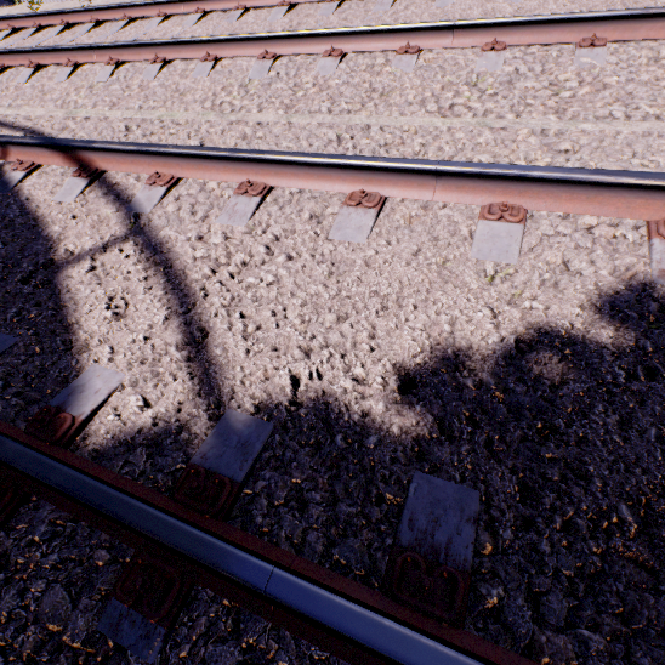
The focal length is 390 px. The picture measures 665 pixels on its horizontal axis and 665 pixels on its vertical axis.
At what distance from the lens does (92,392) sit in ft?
5.69

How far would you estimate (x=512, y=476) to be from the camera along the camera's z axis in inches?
51.9

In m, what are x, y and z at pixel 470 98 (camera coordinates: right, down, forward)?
(1.15, -1.95, 3.26)

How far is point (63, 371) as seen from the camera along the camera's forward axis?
1869 mm

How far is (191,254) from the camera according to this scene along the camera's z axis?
233 cm

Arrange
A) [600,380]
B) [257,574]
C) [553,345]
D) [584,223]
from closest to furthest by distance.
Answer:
1. [257,574]
2. [600,380]
3. [553,345]
4. [584,223]

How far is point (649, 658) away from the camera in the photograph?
3.29 feet

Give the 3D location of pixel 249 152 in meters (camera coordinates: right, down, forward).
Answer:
(-0.55, -1.19, 2.55)

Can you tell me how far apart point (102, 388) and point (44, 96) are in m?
5.45

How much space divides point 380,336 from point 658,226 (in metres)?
1.42

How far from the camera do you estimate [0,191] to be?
3211mm

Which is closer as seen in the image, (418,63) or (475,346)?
(475,346)

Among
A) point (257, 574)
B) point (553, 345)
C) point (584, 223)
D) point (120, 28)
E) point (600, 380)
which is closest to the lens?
point (257, 574)

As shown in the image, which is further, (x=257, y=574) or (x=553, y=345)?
(x=553, y=345)

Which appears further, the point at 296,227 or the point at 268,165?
the point at 268,165

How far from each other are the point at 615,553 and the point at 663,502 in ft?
0.78

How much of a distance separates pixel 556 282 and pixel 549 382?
56 centimetres

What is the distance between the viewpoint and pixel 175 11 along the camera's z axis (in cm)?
634

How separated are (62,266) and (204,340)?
1.30 metres

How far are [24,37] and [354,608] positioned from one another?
1063 cm

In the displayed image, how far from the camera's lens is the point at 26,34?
726cm

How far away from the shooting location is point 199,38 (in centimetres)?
449

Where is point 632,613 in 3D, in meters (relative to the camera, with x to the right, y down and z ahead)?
(0.80, 0.75, 1.06)
